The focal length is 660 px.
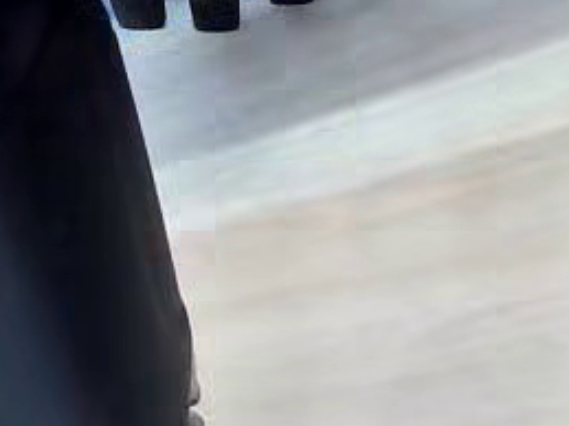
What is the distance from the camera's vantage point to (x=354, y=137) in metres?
0.105

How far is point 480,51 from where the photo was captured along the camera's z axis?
0.344 ft

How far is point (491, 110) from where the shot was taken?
4.09 inches

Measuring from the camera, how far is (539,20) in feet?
0.340

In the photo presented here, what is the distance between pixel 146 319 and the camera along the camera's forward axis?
70 mm

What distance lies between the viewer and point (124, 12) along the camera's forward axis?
0.375 ft

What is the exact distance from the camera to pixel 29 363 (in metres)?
0.059

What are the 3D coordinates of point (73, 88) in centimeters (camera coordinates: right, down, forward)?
(-1.9, -1.1, 5.8)

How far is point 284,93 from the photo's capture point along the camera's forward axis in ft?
0.367

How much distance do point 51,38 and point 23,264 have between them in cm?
2.0

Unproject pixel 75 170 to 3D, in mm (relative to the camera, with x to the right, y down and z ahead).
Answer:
(-19, -4, 58)

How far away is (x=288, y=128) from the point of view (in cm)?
10.4

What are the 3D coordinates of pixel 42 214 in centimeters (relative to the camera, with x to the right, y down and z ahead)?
(-2.1, 0.0, 5.6)
